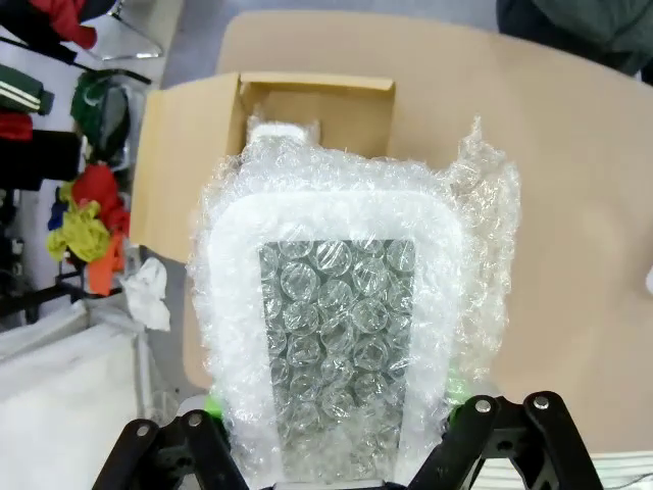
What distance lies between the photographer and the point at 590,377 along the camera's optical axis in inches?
17.12

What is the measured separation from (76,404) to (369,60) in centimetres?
161.1

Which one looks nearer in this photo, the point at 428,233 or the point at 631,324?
the point at 428,233

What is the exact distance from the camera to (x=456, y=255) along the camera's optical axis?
8.8cm

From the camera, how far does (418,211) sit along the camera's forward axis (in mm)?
86

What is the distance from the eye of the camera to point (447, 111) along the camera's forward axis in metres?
0.439

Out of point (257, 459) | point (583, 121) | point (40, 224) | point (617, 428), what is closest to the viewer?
point (257, 459)

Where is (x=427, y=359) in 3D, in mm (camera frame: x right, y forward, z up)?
(26, 95, -30)

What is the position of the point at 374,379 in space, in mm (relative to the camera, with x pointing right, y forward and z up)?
(12, 96, -35)

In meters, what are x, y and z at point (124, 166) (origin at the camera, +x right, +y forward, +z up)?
(-0.890, 1.417, 0.365)

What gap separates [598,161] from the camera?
1.319 feet

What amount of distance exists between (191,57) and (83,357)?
1417 mm

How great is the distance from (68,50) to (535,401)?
199.5 centimetres

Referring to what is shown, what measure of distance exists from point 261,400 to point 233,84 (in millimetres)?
401

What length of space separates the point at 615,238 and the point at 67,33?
1.952 m

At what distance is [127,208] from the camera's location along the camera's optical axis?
144.5 centimetres

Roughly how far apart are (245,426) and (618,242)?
0.533 metres

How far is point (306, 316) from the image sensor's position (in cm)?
9.1

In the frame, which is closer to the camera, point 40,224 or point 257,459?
point 257,459

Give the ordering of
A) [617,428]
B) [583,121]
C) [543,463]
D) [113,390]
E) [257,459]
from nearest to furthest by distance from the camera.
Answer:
[543,463] → [257,459] → [583,121] → [617,428] → [113,390]

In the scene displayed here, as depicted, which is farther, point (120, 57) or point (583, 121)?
point (120, 57)

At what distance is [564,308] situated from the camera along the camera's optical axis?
1.428 feet

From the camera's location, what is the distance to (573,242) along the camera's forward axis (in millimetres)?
423
